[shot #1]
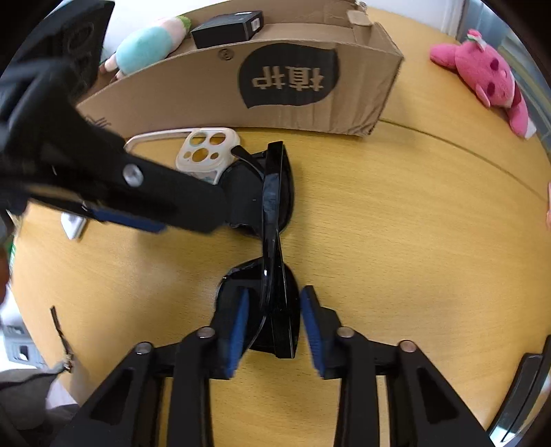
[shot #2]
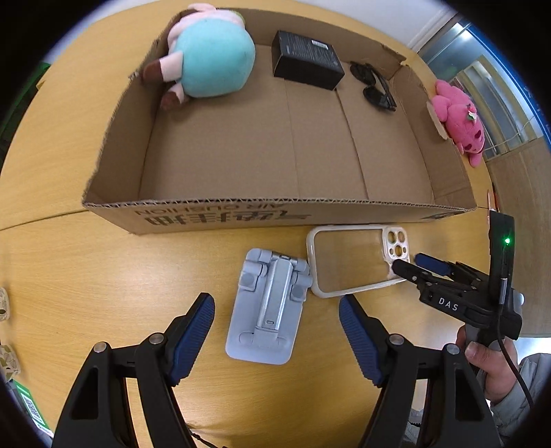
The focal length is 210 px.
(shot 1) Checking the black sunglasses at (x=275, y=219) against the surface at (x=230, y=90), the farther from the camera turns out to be the surface at (x=230, y=90).
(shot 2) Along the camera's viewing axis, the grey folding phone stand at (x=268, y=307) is 7.1 inches out.
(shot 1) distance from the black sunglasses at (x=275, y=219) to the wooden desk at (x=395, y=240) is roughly 3.3 inches
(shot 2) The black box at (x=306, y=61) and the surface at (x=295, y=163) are 6.4 inches apart.
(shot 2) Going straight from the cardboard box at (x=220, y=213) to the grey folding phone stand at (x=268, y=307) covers 3.6 inches.
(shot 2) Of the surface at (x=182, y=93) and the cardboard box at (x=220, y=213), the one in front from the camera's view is the cardboard box at (x=220, y=213).
